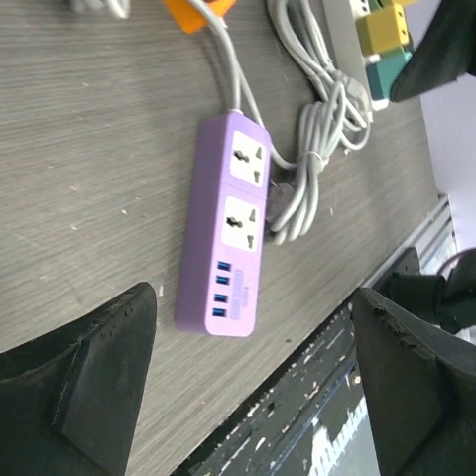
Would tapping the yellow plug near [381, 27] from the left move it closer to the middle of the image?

no

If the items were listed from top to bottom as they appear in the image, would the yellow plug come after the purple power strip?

no

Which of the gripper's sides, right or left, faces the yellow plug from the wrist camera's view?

right

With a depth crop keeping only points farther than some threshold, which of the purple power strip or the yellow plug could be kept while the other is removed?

the yellow plug

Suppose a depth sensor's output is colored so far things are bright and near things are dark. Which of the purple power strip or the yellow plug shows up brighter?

the yellow plug

